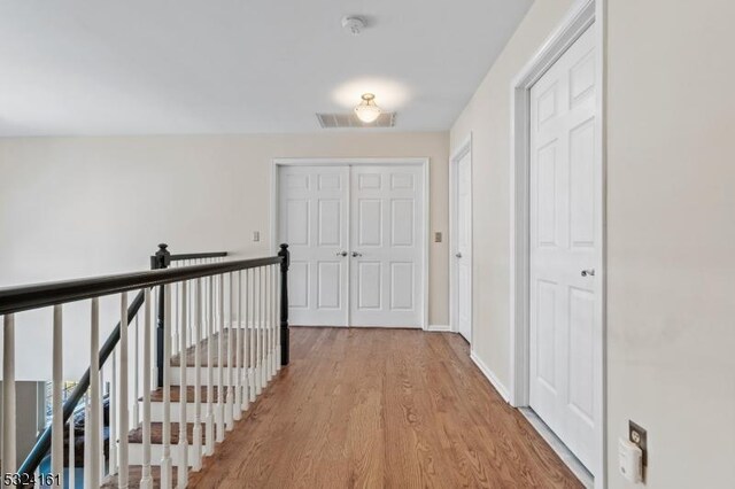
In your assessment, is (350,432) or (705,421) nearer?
(705,421)

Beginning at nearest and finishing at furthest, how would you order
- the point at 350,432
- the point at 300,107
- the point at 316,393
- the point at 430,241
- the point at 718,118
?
the point at 718,118
the point at 350,432
the point at 316,393
the point at 300,107
the point at 430,241

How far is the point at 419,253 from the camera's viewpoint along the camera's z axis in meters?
4.41

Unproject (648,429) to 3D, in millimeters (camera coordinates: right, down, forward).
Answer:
(870, 575, 1153)

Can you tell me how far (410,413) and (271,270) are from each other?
142 centimetres

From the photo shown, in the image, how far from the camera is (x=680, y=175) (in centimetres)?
104

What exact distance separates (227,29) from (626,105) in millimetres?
2216

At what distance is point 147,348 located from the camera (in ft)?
4.31

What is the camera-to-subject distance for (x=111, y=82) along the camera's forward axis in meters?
3.06

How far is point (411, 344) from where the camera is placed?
146 inches

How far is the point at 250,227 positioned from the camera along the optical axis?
14.4 ft

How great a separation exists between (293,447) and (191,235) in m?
3.32

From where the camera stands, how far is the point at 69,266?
14.7 feet

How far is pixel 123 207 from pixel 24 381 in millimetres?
2598

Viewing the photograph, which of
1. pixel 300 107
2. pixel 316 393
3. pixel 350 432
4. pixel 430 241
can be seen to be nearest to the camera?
pixel 350 432

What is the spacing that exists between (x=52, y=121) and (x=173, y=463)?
387 centimetres

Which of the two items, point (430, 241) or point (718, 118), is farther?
point (430, 241)

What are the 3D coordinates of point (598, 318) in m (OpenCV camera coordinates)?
(0.87, 0.28, 1.39)

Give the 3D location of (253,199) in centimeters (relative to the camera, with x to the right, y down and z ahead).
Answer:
(-135, -54, 440)

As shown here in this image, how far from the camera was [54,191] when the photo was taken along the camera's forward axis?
4.48 meters

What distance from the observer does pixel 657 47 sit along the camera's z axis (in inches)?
43.8

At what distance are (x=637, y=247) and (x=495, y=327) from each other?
5.16 feet

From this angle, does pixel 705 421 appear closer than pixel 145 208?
Yes
